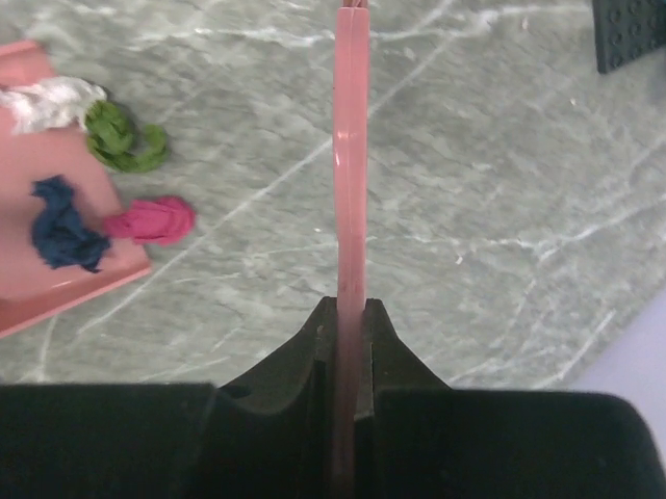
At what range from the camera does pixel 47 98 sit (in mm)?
258

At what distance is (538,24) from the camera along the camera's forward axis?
0.30 m

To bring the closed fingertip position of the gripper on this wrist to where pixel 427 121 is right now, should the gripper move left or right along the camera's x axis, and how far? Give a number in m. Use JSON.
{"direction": "right", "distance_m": 0.060}

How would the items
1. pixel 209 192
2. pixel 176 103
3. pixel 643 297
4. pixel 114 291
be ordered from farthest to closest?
pixel 643 297
pixel 114 291
pixel 209 192
pixel 176 103

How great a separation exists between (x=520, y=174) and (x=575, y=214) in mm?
80

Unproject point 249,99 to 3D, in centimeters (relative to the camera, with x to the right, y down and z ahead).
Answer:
(-5.1, -9.3, 28.2)

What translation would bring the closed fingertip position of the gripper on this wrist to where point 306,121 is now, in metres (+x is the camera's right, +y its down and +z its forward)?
(-0.024, -0.102, 0.146)

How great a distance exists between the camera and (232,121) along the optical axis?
286 millimetres

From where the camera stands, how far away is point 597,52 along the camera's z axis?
31.3cm

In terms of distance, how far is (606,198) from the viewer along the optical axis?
1.265ft

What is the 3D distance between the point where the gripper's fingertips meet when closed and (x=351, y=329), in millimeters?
40

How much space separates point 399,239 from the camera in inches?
14.09

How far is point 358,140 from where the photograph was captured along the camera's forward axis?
5.04 inches

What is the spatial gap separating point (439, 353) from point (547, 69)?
267 mm

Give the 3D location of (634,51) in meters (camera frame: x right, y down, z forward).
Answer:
(0.219, -0.144, 0.308)

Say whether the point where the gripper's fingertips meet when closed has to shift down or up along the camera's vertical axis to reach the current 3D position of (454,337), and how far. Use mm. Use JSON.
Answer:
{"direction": "down", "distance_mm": 67}

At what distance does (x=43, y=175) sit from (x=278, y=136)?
139mm

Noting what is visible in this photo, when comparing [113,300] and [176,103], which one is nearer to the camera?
[176,103]

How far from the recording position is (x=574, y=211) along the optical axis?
38.4 cm

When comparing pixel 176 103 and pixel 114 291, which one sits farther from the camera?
pixel 114 291

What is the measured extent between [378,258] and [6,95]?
25.3 centimetres

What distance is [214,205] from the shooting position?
12.23 inches

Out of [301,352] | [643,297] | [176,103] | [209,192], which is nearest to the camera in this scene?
[301,352]

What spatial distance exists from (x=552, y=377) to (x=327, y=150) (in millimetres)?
384

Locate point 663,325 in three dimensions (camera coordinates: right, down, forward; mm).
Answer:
(374, 87, 478)

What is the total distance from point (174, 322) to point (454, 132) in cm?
25.2
